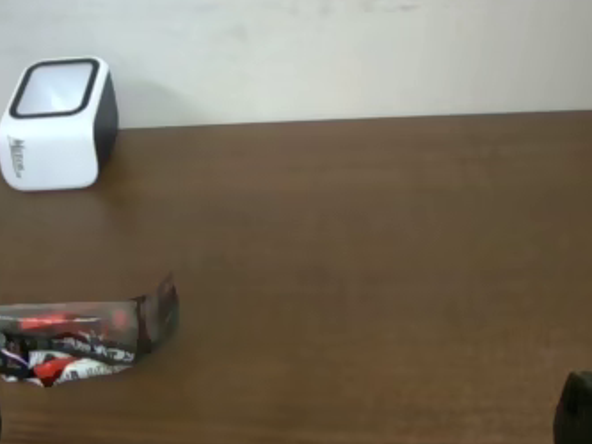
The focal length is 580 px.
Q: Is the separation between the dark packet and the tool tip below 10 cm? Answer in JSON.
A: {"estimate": false}
